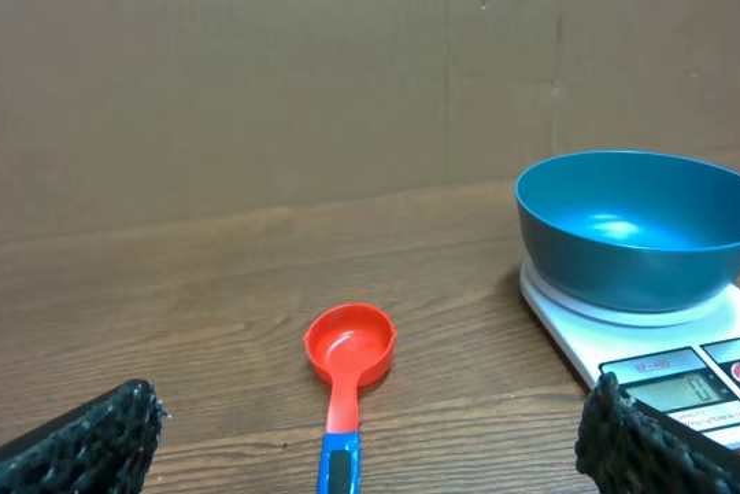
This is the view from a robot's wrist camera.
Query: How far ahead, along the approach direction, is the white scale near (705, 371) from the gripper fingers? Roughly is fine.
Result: Around 0.15 meters to go.
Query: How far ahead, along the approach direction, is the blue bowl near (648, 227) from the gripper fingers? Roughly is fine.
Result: Around 0.28 meters to go.
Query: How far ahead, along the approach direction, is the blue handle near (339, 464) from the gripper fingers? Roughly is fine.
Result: Around 0.10 meters to go.
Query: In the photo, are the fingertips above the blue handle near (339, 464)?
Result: Yes.
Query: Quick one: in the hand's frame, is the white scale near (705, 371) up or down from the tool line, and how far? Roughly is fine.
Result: In the end effector's frame, the vertical correction needed to align with the white scale near (705, 371) is 0.12 meters down.
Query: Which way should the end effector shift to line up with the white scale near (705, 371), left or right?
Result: right
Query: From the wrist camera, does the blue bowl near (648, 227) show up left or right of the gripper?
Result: Right, as far as I can tell.
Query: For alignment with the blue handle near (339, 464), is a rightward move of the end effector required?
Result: no
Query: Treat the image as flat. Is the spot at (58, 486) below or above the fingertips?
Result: The spot at (58, 486) appears below the fingertips in the image.
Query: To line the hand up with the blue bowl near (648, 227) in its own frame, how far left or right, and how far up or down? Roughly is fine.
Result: Aligning the claw with the blue bowl near (648, 227) in gripper coordinates takes 0.24 meters to the right and 0.08 meters down.
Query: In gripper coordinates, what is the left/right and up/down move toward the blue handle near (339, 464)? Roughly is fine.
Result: You'd move 0.02 meters to the left and 0.15 meters down.
